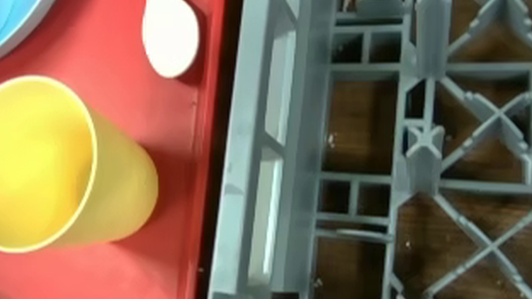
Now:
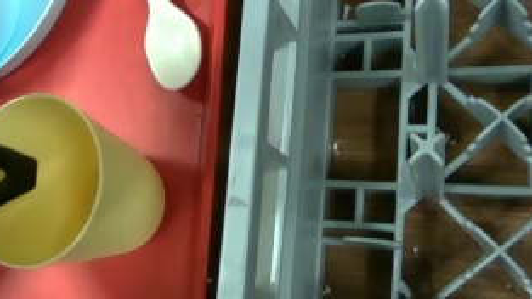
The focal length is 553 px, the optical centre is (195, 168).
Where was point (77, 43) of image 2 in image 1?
[73, 27]
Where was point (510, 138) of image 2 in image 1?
[507, 135]
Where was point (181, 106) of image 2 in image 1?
[176, 93]
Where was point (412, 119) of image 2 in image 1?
[408, 113]
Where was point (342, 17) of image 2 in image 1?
[342, 9]
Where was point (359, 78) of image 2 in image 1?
[357, 71]
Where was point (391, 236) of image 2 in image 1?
[384, 230]
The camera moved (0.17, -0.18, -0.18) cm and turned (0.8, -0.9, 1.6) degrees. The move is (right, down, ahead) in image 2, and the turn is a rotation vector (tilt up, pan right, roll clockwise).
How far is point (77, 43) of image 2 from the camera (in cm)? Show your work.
In image 1: (73, 27)
Lens distortion: small
Without the rotation = (73, 27) rotated by (-0.8, 0.9, -1.6) degrees = (79, 39)
Disparity in y = 39 - 43 = -4 px, too small to triangulate
Depth ~ 34.9 cm
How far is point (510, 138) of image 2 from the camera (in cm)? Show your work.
In image 1: (507, 135)
Lens distortion: small
Without the rotation = (507, 135) rotated by (-0.8, 0.9, -1.6) degrees = (517, 134)
Disparity in x = 517 - 510 = 7 px, too small to triangulate
Depth ~ 22.7 cm
